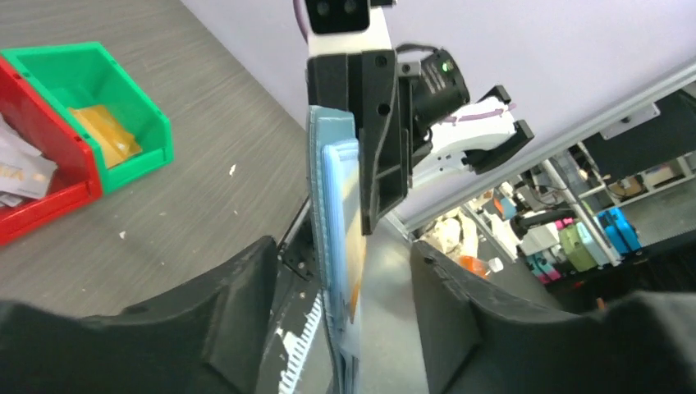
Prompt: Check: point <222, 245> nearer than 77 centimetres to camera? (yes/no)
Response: yes

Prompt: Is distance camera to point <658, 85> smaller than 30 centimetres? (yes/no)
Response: no

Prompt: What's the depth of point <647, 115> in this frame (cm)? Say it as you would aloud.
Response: eighty-one centimetres

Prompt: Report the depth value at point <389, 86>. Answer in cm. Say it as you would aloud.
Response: twenty-two centimetres

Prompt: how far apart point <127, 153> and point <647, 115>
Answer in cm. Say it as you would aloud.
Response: one hundred seven centimetres

